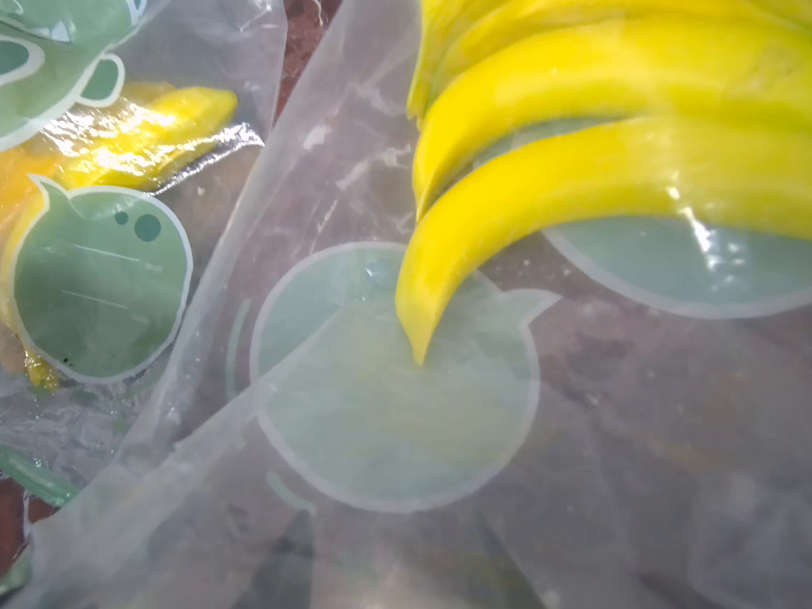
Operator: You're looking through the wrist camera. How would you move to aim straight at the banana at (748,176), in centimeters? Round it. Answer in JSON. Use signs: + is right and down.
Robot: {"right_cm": 11, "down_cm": -8}
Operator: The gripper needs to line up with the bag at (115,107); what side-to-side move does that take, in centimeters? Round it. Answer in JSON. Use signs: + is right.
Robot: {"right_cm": -15}
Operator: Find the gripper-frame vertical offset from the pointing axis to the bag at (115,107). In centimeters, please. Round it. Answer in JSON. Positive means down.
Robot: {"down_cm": -10}
